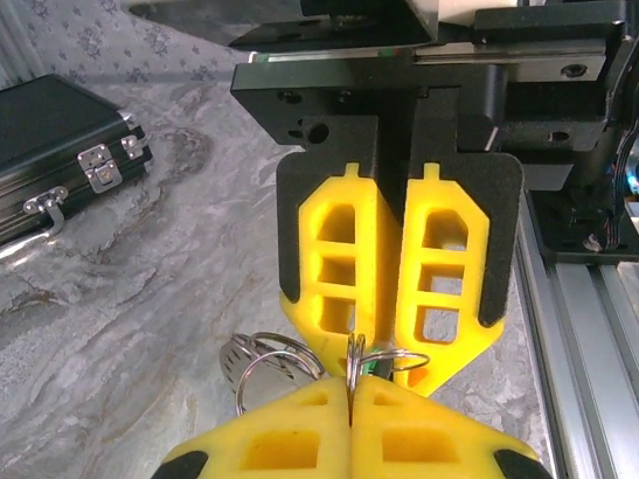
After a 16 cm push forward along its pointing axis, is the end effector still shy of the black case @ x=46, y=146? Write 1 for yes and 0 for no.
=> 1
Exercise: find the lateral displacement from the fingertips to the black case @ x=46, y=146.
=> Estimate: 25.4 cm to the left.
